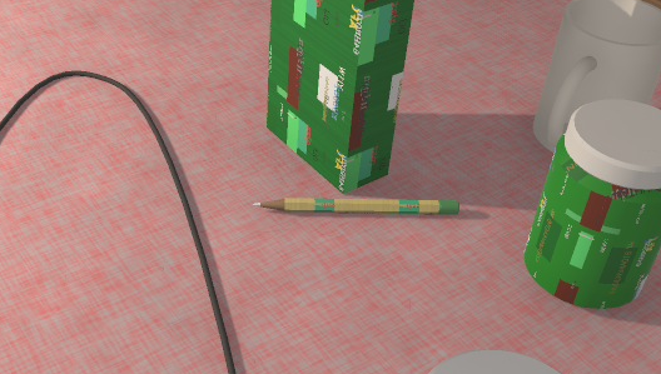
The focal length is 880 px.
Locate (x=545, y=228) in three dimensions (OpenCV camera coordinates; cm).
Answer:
(12.1, 2.4, 50.4)

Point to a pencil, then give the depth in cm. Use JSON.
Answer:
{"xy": [363, 205], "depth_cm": 56.2}

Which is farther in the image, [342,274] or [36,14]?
[36,14]

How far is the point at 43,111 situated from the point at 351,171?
0.766 ft

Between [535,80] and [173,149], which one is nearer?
[173,149]

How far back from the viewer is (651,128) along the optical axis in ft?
1.569

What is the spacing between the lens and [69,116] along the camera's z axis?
2.057 ft

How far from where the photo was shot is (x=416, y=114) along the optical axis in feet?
2.171

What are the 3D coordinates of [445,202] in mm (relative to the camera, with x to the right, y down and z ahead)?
(73, 10, 569)

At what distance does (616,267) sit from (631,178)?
5.9 cm

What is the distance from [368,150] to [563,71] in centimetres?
14.7

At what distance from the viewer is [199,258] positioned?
521mm

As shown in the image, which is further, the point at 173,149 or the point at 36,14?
the point at 36,14

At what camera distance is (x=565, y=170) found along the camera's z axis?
0.476 metres

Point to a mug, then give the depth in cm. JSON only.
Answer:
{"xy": [602, 59], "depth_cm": 58.0}

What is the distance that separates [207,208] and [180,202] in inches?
0.72

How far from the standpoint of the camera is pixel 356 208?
56.2cm

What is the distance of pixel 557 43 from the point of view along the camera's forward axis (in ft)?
2.004

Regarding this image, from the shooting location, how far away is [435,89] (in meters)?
0.691

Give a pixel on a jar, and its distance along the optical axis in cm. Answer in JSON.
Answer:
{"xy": [609, 202], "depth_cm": 46.3}
